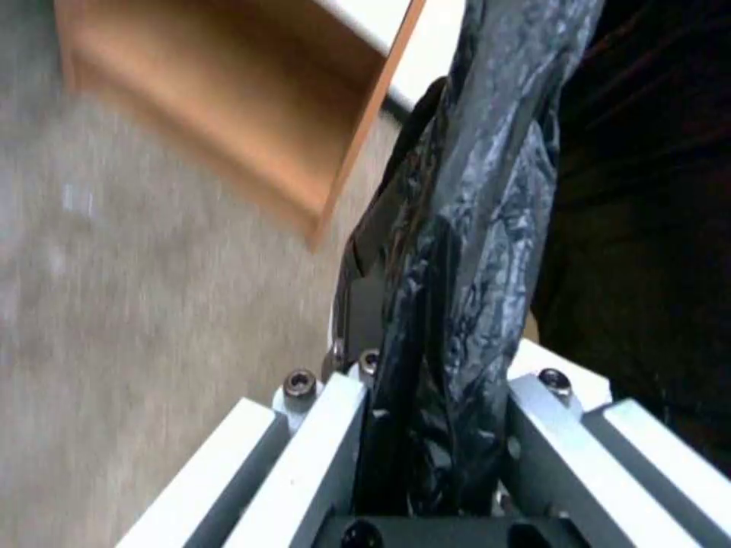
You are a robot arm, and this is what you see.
What's the distance from my viewpoint to the spot at pixel column 209, row 240? Use cm.
48.3 centimeters
Is the spot at pixel column 96, row 417 at a shallower depth than the spot at pixel column 274, row 269? (Y/N)
Y
Does the spot at pixel column 215, row 233 appear deeper in the image than the spot at pixel column 340, row 90? (Y/N)
N
How far would I have to move to get from the spot at pixel column 340, row 90 to the spot at pixel column 209, row 240 in a straight line? Use cm.
29.8 centimeters
Which of these is closer to the viewer: the spot at pixel column 543, row 419 or the spot at pixel column 154, row 143?
the spot at pixel column 543, row 419
How far off is the spot at pixel column 96, row 417 from the spot at pixel column 154, row 143? Use cm.
28.1 centimeters
